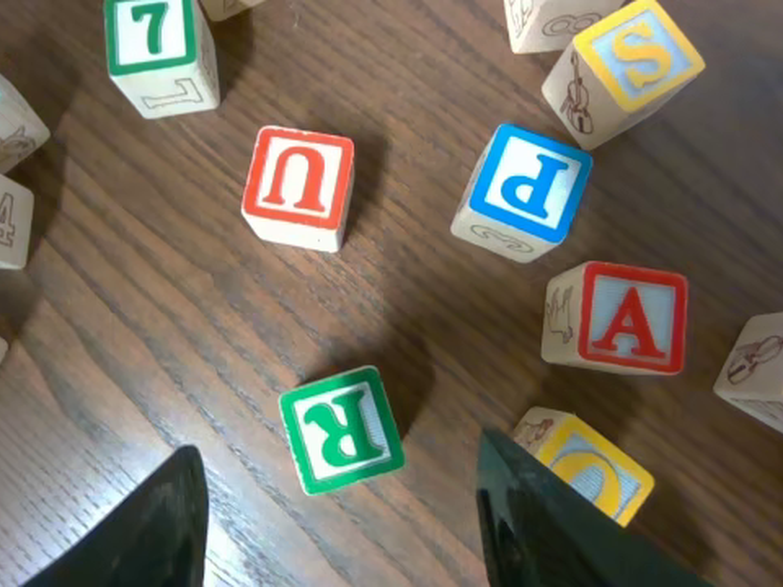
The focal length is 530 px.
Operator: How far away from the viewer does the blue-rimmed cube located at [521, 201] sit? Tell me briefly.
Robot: The distance between the lens and the blue-rimmed cube located at [521, 201] is 15.6cm.
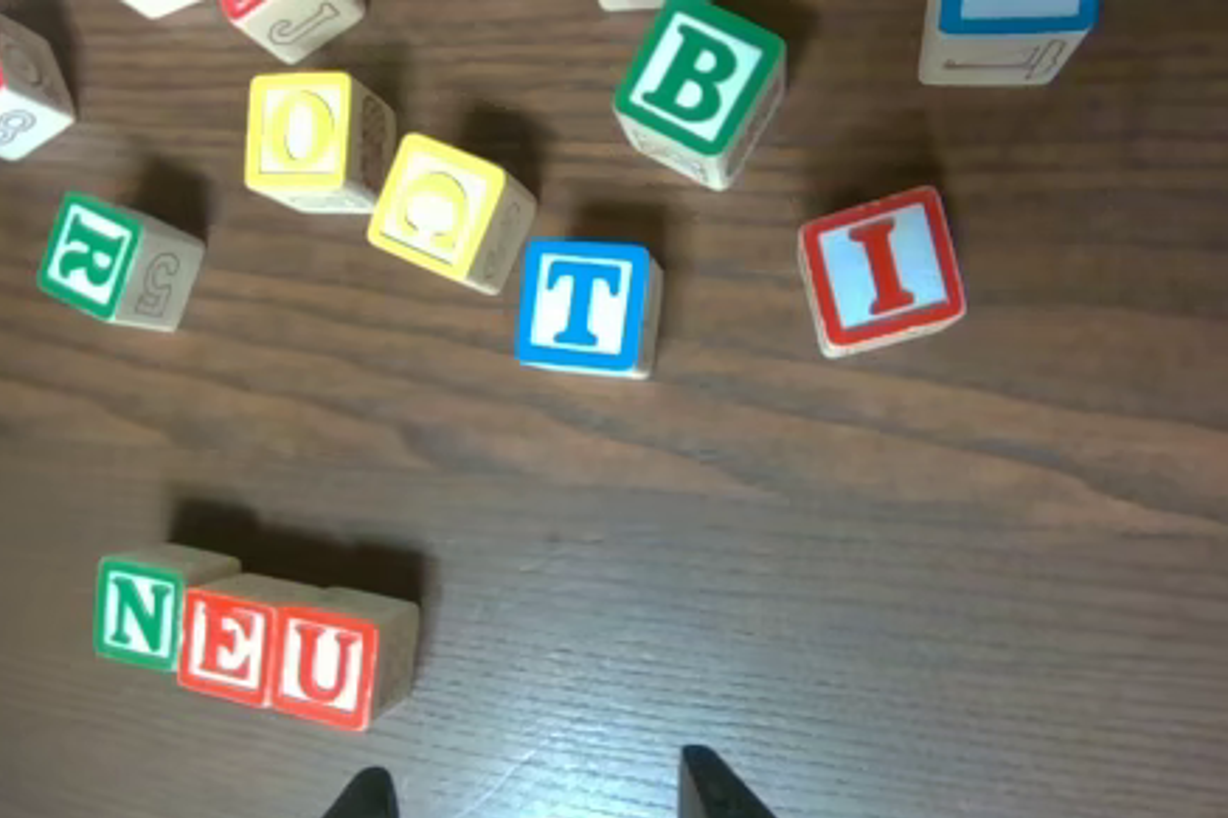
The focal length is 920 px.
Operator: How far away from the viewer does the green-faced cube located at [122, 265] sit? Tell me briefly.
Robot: The distance between the lens and the green-faced cube located at [122, 265] is 25.6cm.
